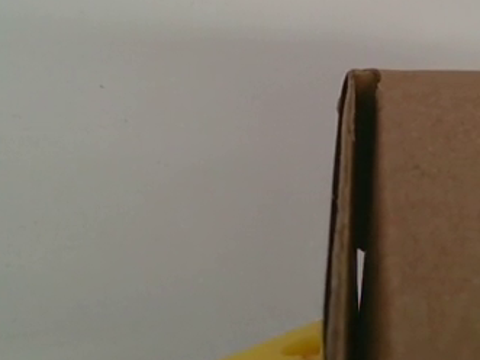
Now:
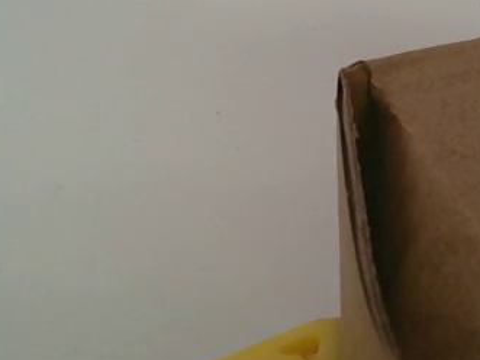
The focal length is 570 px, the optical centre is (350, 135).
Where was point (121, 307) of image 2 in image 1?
[15, 276]
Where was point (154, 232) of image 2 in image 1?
[42, 203]
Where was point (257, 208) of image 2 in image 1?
[146, 173]
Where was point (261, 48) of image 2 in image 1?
[137, 20]
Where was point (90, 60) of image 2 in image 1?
out of view
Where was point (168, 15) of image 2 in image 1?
out of view
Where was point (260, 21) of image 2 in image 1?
out of view
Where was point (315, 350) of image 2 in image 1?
on the gripper
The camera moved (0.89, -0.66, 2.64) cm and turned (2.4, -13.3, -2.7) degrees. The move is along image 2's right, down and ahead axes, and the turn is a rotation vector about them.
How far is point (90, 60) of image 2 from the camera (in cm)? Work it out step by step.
Match in image 1: out of view, so can't triangulate
Depth ≈ 30.3 cm
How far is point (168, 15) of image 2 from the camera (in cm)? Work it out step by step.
Match in image 1: out of view, so can't triangulate
Depth ≈ 32.8 cm
